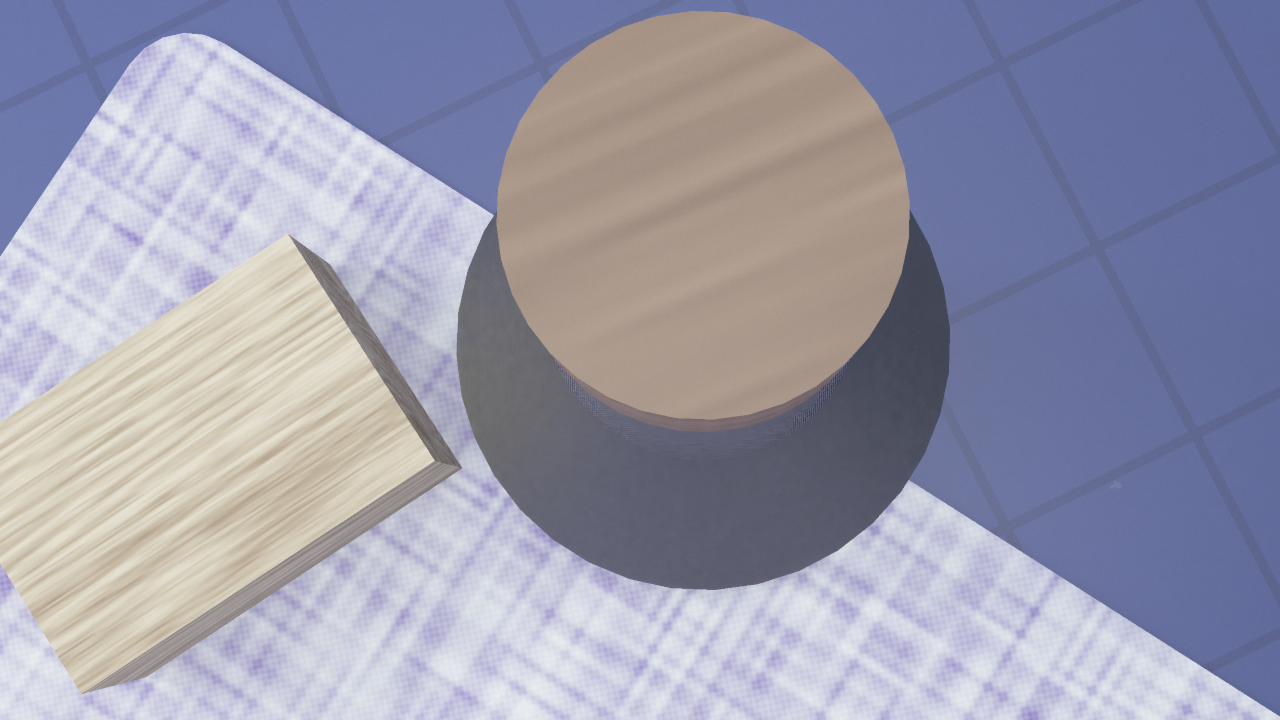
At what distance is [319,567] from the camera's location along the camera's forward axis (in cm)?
36.7

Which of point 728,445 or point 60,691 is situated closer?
point 728,445

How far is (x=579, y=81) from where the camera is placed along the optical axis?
0.139 meters

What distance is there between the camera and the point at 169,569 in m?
0.330

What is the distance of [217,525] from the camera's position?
33.0 cm

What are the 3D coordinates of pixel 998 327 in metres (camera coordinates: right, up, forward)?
(0.070, 0.006, 0.369)

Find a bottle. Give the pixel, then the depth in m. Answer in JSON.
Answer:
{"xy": [703, 307], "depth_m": 0.137}

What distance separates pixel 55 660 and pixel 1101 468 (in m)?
0.206

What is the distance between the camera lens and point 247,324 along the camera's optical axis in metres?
0.333

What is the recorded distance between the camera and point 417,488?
1.157ft

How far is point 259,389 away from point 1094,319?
0.160m

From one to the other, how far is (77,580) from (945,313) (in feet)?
0.572

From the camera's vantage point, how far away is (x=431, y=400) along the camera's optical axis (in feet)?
1.212

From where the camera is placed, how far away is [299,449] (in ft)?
1.085

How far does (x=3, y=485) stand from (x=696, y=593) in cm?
12.9

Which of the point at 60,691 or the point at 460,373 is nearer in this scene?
the point at 460,373

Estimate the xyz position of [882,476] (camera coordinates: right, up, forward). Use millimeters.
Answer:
(28, -13, 218)

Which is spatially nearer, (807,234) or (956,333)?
(807,234)
